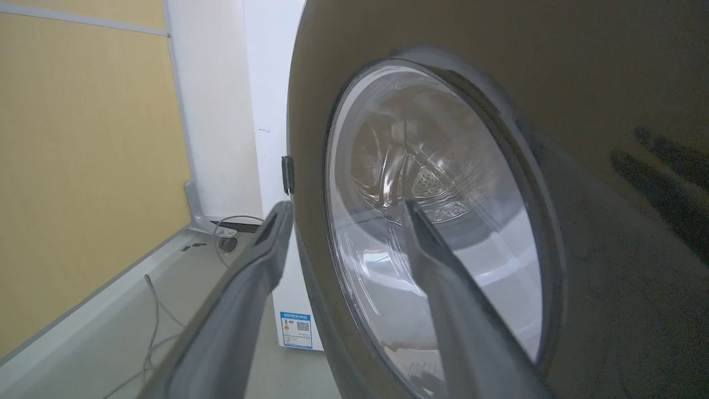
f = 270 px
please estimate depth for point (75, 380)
Maybe 0.579 m.
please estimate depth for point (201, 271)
Maybe 0.952 m.
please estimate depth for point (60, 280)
Maybe 0.640 m.
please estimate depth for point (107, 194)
Maybe 0.743 m.
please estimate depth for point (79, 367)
Maybe 0.610 m.
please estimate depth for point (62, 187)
Maybe 0.629 m.
